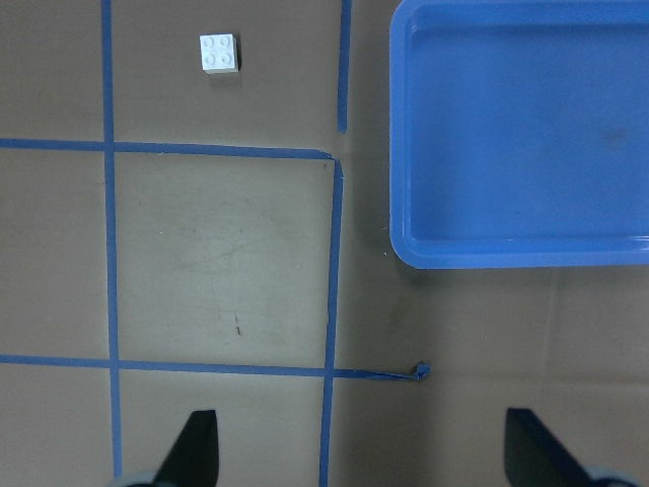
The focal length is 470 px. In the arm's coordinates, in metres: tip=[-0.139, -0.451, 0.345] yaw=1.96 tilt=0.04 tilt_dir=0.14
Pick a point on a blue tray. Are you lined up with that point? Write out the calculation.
Blue tray: pixel (519, 100)
Going straight down, the gripper lands at: (342, 251)
Offset right in the image ≈ 0.182 m
Offset up in the image ≈ 0.157 m
Image right, in the arm's axes = (cos(yaw), sin(yaw)) = (cos(1.96), sin(1.96)) = (-0.379, 0.925)
Image up, in the arm's axes = (-sin(yaw), cos(yaw)) = (-0.925, -0.379)
Move = offset right × image right + offset up × image up = 0.182 × (-0.379, 0.925) + 0.157 × (-0.925, -0.379) = (-0.214, 0.109) m
New position = tip + move = (-0.139, -0.451) + (-0.214, 0.109) = (-0.353, -0.342) m
Distance to move = √((-0.214)² + 0.109²) = 0.240 m
Lined up (within 0.02 m)? 0.240 ≥ 0.02, so no
